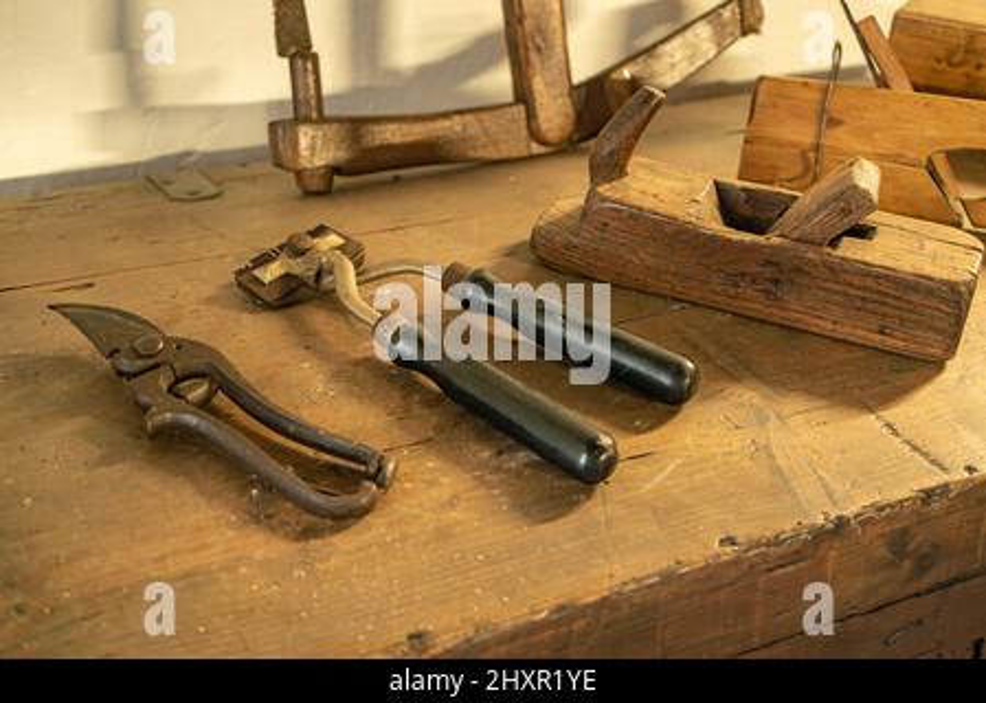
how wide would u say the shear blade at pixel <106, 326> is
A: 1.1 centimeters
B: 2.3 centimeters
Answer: B
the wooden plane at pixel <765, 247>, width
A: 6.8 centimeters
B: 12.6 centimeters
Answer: A
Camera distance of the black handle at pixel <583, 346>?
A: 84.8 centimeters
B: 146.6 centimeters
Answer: A
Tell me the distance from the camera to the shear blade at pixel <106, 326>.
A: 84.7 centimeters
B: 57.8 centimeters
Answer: A
